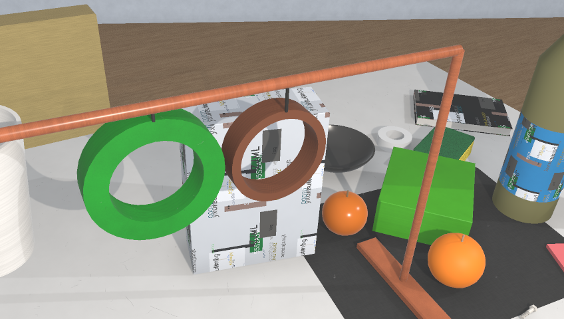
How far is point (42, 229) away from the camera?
738 mm

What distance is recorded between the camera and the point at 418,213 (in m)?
0.610

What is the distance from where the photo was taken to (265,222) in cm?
66.6

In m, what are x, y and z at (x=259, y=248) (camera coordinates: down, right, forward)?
(0.114, -0.028, 0.688)

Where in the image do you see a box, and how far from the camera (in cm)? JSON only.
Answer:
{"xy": [441, 200], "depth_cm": 74.2}

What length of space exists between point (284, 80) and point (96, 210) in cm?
17.6

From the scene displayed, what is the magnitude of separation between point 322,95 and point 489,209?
42.0cm

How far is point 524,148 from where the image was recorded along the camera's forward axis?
749mm

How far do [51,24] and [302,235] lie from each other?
5.136 feet

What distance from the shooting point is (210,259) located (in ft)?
2.213

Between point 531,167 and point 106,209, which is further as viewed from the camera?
point 531,167

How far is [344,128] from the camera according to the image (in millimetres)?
942

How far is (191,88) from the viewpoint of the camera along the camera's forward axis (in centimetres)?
276.1

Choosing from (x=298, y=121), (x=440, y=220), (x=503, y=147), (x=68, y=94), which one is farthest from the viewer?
(x=68, y=94)

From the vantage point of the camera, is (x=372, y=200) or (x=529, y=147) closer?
(x=529, y=147)

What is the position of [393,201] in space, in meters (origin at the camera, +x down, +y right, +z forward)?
(0.057, 0.151, 0.734)

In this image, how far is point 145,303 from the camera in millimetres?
641

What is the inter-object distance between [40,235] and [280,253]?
324 mm
